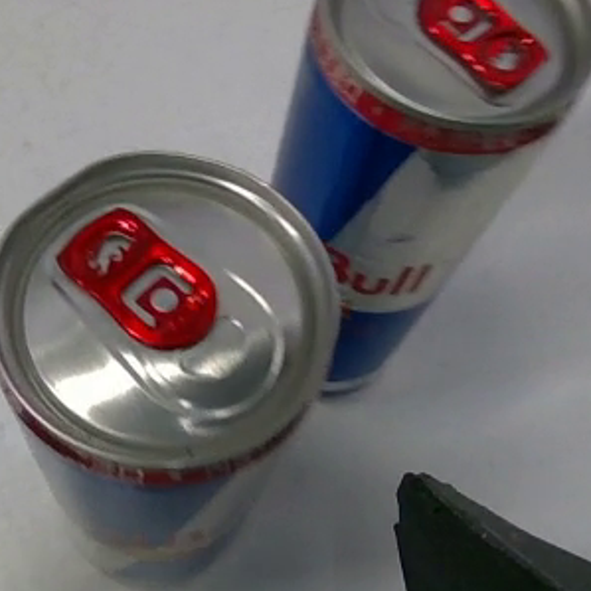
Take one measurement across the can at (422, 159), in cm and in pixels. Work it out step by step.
Real size ≈ 4.9 cm
Opposite edges: (299, 75), (497, 210)
Apparent size = sqrt((497 - 299)^2 + (210 - 75)^2) = 240 px
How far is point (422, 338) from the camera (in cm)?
26.5
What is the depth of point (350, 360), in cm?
22.2
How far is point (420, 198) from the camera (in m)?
0.148
